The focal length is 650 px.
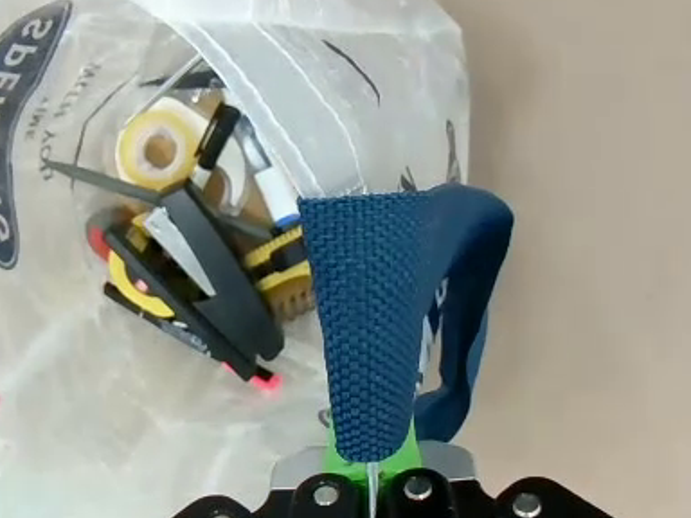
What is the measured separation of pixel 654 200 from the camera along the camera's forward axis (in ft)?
1.303

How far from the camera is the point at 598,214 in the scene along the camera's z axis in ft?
1.321

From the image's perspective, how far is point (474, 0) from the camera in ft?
1.205

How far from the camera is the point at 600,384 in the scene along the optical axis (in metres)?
0.440

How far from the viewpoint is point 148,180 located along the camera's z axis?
1.218 ft

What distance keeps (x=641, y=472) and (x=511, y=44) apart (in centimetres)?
33.8

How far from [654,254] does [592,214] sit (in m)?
0.055

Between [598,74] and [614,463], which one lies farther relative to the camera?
[614,463]

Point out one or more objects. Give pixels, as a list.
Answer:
- navy strap (366,303)

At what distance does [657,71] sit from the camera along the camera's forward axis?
37.2 centimetres

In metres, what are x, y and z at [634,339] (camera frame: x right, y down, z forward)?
(0.204, 0.056, 0.428)

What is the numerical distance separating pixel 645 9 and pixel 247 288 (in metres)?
0.299

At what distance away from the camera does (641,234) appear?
40.5 cm

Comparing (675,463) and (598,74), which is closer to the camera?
(598,74)

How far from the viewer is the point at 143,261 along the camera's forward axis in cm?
35.9

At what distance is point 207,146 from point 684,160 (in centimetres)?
30.4

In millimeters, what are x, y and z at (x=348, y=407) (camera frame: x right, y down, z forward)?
(1, 25, 108)
